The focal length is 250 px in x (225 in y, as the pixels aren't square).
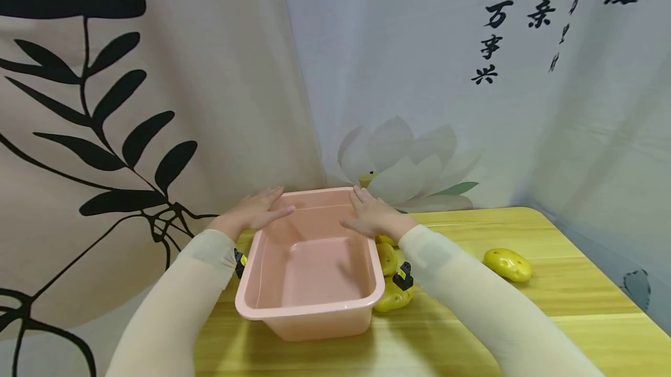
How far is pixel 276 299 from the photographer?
0.537 meters

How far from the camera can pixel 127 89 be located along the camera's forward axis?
1.632 ft

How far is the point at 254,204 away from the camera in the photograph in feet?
1.673

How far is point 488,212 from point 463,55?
0.465 m

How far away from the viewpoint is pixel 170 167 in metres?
0.604

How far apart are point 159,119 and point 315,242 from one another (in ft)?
1.566

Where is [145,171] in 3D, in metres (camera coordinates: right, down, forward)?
(-0.438, -0.043, 0.565)

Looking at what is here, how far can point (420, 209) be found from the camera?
74.8 cm

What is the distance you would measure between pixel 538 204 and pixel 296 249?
719 mm

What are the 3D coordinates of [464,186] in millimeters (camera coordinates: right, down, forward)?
(345, -8, 695)

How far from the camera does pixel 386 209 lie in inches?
18.00

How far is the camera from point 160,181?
1.952ft

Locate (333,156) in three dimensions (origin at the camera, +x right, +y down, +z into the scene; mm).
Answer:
(-16, -89, 628)

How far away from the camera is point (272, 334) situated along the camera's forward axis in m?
0.487

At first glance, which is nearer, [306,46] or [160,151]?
[306,46]

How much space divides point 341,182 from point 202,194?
15.11 inches

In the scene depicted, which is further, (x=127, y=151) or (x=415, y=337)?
(x=127, y=151)

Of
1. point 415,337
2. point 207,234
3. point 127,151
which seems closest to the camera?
point 207,234

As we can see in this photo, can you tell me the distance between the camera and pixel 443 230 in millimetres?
684

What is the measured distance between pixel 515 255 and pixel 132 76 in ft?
2.887

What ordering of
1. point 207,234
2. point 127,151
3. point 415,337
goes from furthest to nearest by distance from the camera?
1. point 127,151
2. point 415,337
3. point 207,234

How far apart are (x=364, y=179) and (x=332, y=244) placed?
208 millimetres
